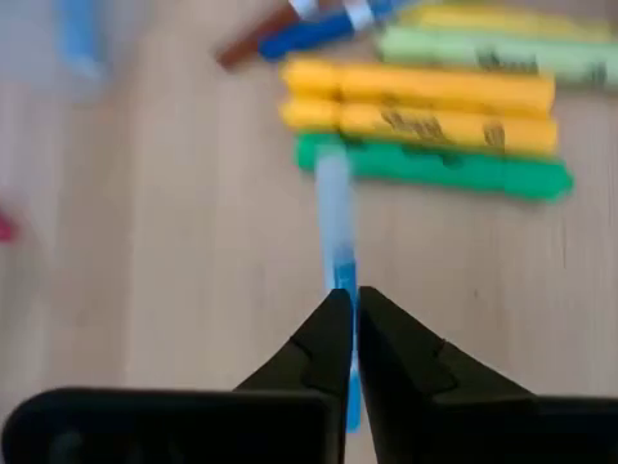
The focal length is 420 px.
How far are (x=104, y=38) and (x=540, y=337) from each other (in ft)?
0.895

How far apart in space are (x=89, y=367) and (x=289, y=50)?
199 mm

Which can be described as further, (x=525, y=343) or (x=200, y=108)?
(x=200, y=108)

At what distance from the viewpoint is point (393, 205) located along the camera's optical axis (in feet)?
0.674

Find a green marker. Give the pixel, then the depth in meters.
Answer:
(442,168), 0.191 meters

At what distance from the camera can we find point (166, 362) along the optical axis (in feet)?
0.699

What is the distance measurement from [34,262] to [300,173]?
158 mm

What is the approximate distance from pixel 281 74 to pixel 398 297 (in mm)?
131

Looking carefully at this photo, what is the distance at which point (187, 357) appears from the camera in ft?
0.695

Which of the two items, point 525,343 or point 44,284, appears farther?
point 44,284

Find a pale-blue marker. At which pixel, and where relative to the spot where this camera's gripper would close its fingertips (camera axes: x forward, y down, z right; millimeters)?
[336,232], offset (98, -20, 5)

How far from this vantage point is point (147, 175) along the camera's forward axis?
0.225 meters

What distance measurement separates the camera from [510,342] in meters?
0.191

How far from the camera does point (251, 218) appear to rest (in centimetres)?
21.9

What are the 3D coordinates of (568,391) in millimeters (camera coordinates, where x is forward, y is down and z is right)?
(185, 71, 116)

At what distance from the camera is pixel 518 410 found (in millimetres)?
35

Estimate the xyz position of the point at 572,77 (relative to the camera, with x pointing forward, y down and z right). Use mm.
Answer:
(188, -69, 118)

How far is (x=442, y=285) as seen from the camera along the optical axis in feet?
0.650
